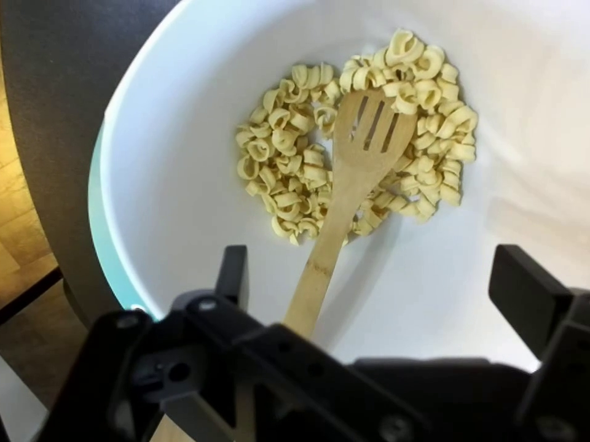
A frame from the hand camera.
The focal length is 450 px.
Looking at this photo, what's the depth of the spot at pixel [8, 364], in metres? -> The spot at pixel [8, 364] sits about 1.809 m away.
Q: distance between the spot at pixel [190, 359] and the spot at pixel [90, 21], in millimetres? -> 392 mm or so.
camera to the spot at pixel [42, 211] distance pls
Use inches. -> Depth: 19.2 in.
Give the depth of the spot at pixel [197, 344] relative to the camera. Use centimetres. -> That's 10.4 cm.
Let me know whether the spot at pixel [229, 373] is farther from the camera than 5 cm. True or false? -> true
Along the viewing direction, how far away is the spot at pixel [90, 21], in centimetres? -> Estimated at 39.5 cm.
